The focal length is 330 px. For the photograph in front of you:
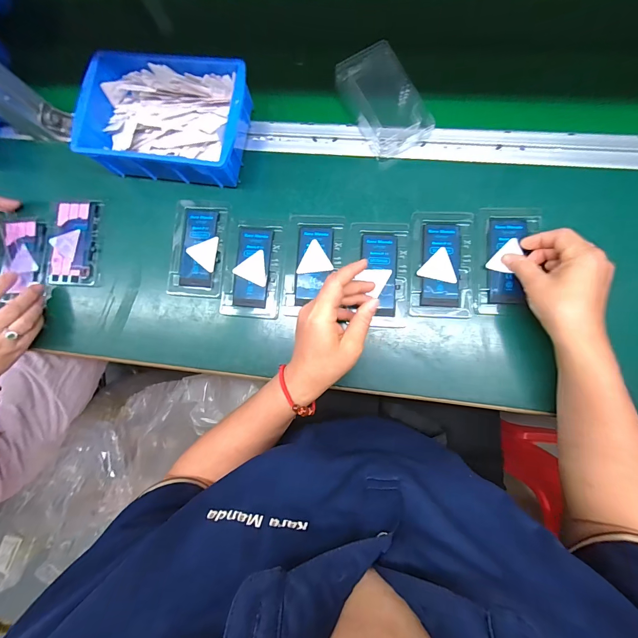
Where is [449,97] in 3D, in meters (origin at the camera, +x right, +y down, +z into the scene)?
(0.412, -0.699, 1.050)

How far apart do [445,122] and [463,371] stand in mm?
1033

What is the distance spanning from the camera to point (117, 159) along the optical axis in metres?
0.420

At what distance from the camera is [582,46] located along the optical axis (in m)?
0.848

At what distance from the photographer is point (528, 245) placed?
1.248 feet

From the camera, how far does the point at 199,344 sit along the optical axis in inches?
17.19

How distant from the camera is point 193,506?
24.6cm

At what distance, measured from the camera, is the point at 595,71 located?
33.68 inches

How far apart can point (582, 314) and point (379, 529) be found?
278mm

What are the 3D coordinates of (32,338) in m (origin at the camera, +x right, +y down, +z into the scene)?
(-0.377, 0.026, 0.439)

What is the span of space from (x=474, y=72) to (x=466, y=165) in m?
0.816

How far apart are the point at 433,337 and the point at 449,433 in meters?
0.182

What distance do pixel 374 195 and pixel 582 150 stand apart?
0.265 metres

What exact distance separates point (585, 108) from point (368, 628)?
49.18 inches

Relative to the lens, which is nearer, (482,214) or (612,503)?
(612,503)

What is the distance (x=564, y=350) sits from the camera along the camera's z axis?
1.116 ft

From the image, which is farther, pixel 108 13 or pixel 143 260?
pixel 108 13

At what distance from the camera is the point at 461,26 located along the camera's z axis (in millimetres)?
930

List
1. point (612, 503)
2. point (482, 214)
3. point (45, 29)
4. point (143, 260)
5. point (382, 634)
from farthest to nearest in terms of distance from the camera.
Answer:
1. point (45, 29)
2. point (143, 260)
3. point (482, 214)
4. point (612, 503)
5. point (382, 634)

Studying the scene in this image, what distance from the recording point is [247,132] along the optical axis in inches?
17.67

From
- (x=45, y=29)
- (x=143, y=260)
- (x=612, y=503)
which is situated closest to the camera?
(x=612, y=503)

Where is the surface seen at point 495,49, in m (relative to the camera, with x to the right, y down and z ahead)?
(0.503, -0.767, 0.951)

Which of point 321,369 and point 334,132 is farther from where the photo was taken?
point 334,132
